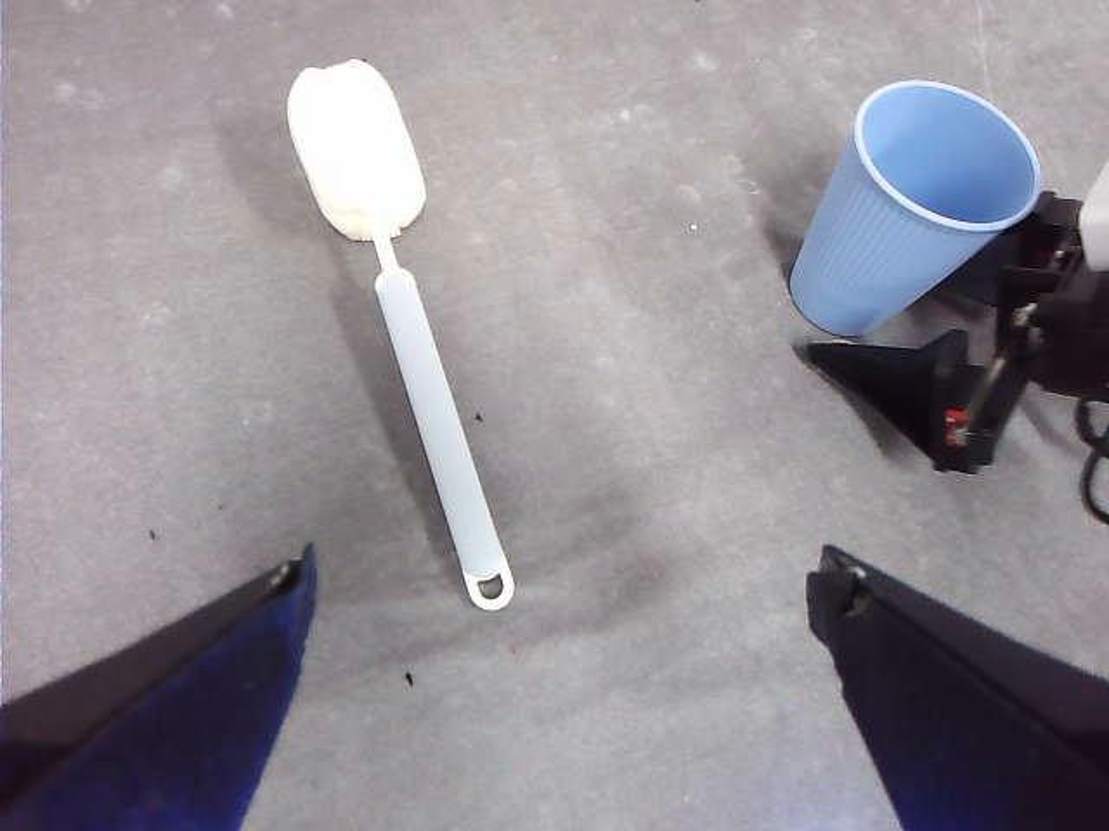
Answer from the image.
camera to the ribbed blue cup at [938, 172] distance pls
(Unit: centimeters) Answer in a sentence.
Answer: The distance from the camera to the ribbed blue cup at [938, 172] is 37 cm.
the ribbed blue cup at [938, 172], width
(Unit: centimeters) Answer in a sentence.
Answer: Width-wise, the ribbed blue cup at [938, 172] comes in at 7 cm.
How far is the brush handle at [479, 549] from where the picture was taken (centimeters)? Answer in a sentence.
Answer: The distance between the lens and the brush handle at [479, 549] is 34 cm.
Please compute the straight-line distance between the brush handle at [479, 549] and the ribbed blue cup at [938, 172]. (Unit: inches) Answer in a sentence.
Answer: The Euclidean distance from the brush handle at [479, 549] to the ribbed blue cup at [938, 172] measures 11 in.
